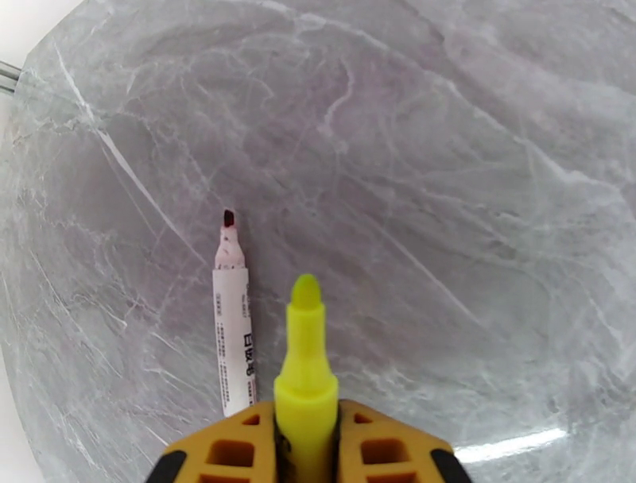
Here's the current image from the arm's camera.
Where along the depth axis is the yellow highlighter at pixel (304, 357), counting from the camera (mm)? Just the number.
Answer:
66
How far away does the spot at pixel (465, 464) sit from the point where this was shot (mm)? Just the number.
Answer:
117
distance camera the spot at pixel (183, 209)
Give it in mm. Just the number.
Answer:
156
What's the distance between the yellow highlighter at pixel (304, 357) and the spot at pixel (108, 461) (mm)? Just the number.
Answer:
235
